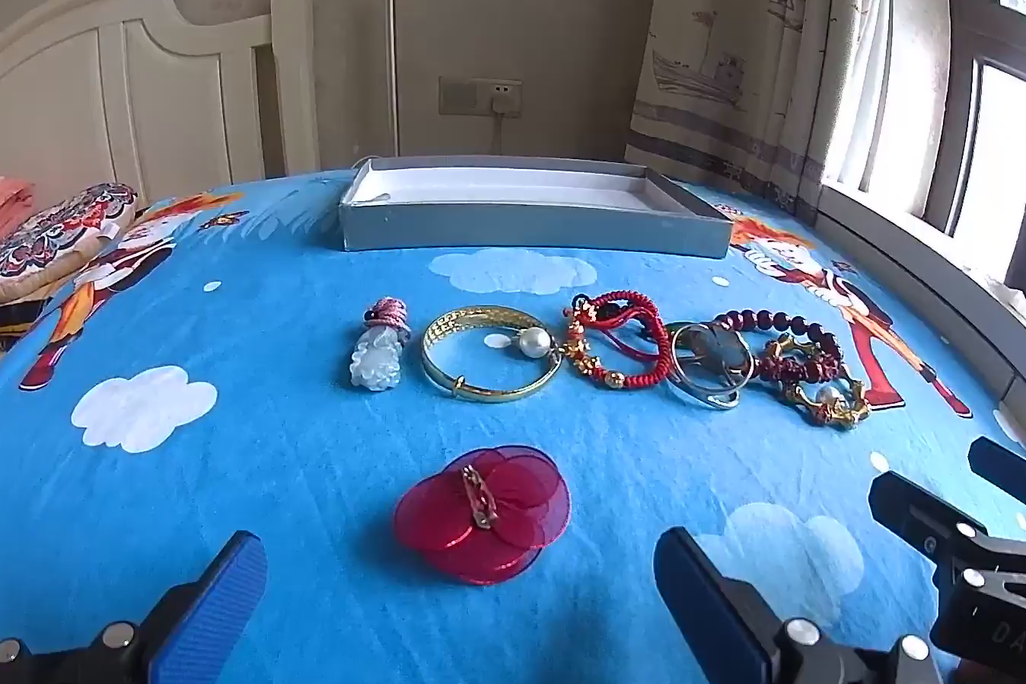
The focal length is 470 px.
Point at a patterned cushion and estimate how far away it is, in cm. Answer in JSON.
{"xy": [88, 213], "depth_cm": 55.8}
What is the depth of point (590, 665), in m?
0.108
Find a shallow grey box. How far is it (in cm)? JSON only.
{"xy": [401, 202], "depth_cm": 28.2}
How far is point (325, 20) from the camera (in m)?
0.703
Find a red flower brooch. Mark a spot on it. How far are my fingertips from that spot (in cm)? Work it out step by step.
Where the fingertips would meet: pixel (460, 525), depth ≈ 13.1 cm
Red flower brooch: pixel (482, 519), depth ≈ 12.0 cm
Ahead = object depth - fingertip depth = 12.0 - 13.1 = -1.1 cm
Right of the fingertips ≈ 0.6 cm
Down from the fingertips ≈ -0.5 cm
Distance = √(ahead² + right² + down²) = √((-1.1)² + 0.6² + (-0.5)²) = 1.3 cm
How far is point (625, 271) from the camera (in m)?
0.286
